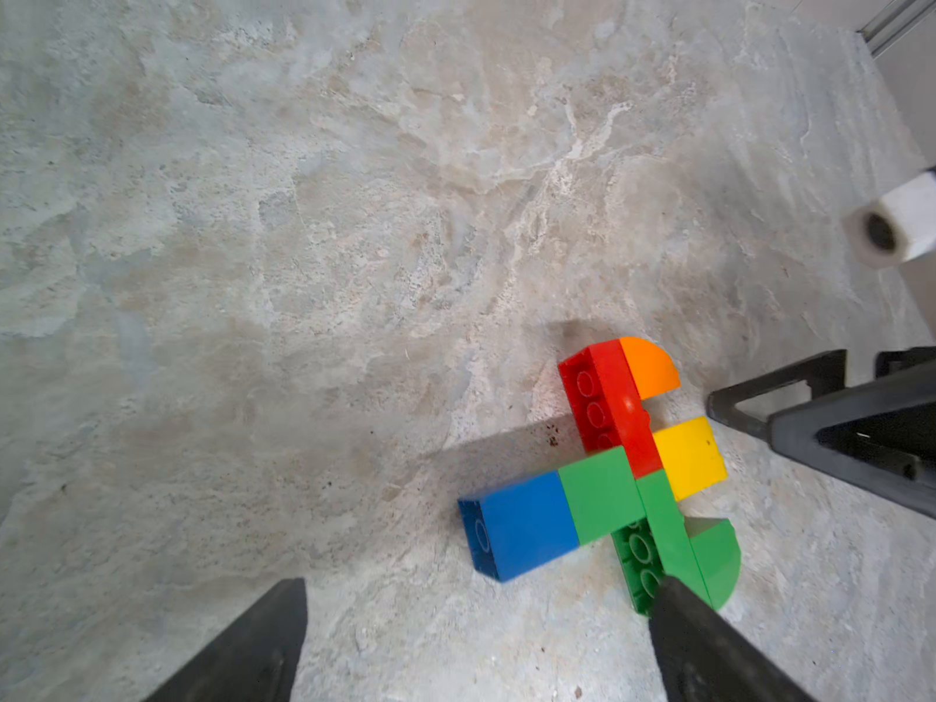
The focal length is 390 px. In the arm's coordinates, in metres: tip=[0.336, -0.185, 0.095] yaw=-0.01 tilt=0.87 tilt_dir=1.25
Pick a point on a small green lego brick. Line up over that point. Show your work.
Small green lego brick: at (602, 493)
Spot straight below the gripper: (415, 560)
Error right in the picture ≈ 0.077 m
Error up in the picture ≈ 0.025 m
Picture right, in the arm's axes = (cos(yaw), sin(yaw)) = (cos(-0.01), sin(-0.01)) = (1.000, -0.010)
Picture up, in the arm's axes = (-sin(yaw), cos(yaw)) = (0.010, 1.000)
Move = error right × picture right + error up × picture up = 0.077 × (1.000, -0.010) + 0.025 × (0.010, 1.000) = (0.077, 0.024) m
New position = tip + move = (0.336, -0.185) + (0.077, 0.024) = (0.413, -0.161) m
Length of the move = √(0.077² + 0.024²) = 0.081 m
Already lined up (within 0.02 m)? 0.081 ≥ 0.02, so no
